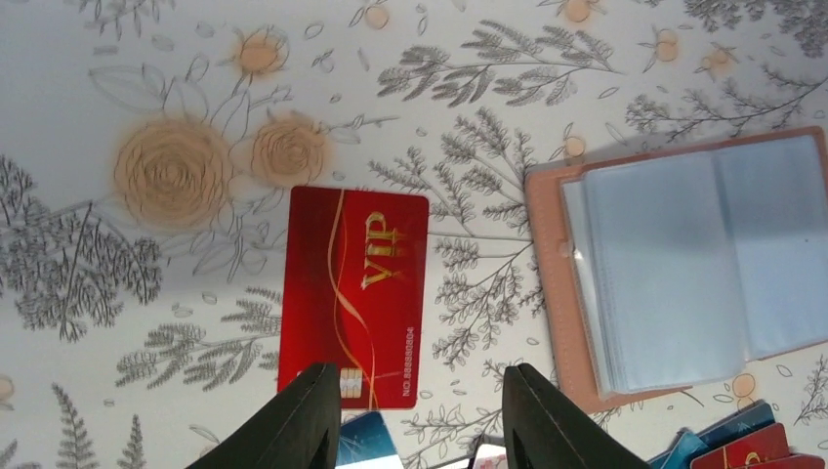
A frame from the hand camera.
A scanner reads this picture one horizontal line at a time, beginning with the top line. Which of the red card @ <357, 230> or the blue VIP card @ <366, 445> does it reach first?
Answer: the red card
Would a line sliding down from the top of the photo reach the red card @ <357, 230> before the blue VIP card @ <366, 445>?
Answer: yes
